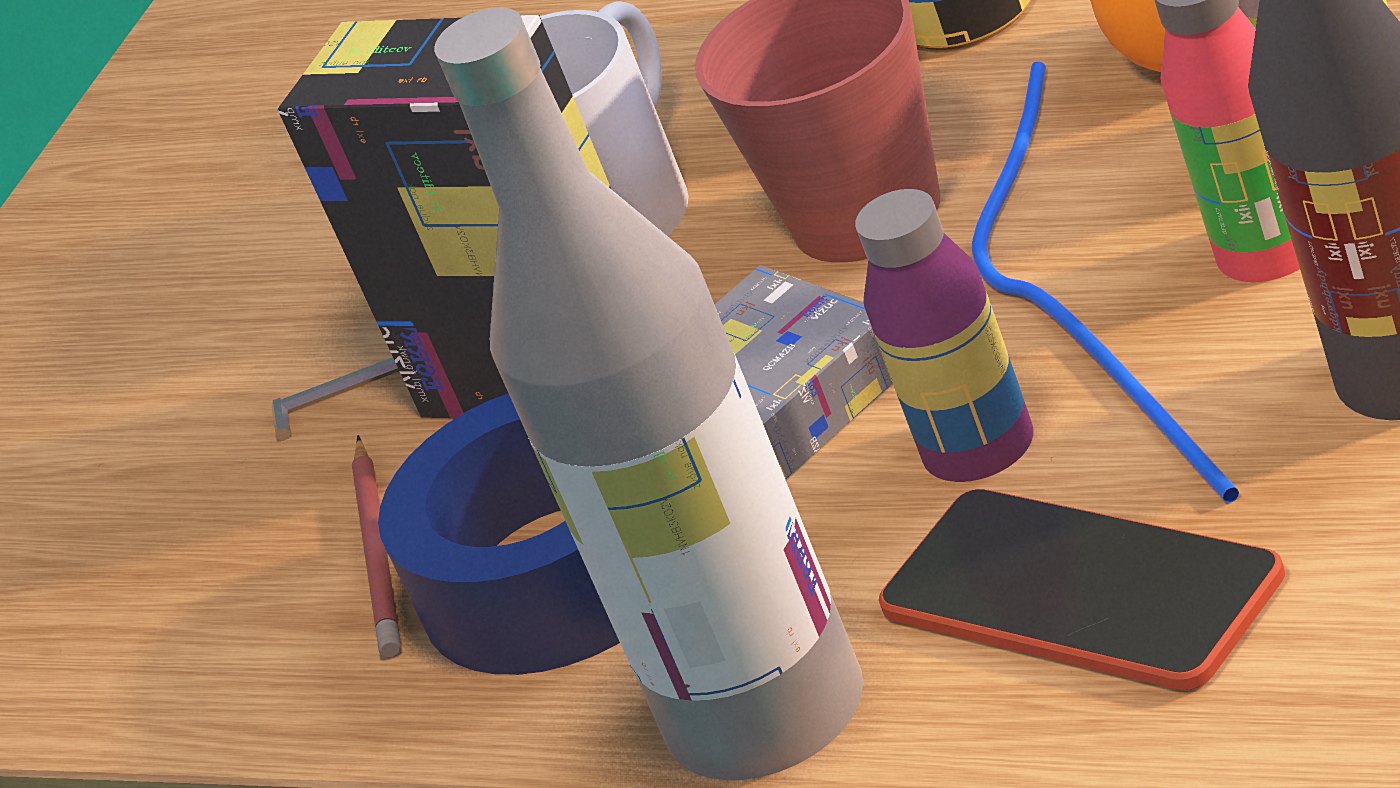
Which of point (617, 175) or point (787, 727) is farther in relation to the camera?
point (617, 175)

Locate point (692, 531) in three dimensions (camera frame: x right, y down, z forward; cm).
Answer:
(-0.3, 4.7, 135.5)

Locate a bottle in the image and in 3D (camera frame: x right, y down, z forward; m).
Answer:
[1223,137], at (0.198, -0.097, 1.510)

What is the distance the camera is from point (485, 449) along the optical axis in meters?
1.557

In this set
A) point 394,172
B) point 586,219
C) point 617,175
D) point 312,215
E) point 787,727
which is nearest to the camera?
point 586,219

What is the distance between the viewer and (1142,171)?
163.4cm

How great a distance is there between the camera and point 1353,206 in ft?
4.602

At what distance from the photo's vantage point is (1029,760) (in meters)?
1.384

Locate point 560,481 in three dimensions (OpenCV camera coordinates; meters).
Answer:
(-0.047, 0.030, 1.356)

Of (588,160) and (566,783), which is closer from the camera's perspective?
(566,783)

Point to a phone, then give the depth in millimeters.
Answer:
(1083, 588), 1432 millimeters

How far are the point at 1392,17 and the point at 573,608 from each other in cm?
37.1

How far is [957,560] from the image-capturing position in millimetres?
1467

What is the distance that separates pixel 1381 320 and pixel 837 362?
22.5cm

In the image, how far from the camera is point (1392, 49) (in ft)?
4.532

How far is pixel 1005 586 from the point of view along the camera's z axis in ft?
4.747

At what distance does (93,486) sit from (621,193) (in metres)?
0.257

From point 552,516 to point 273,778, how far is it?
158mm

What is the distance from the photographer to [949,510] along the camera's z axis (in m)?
1.491
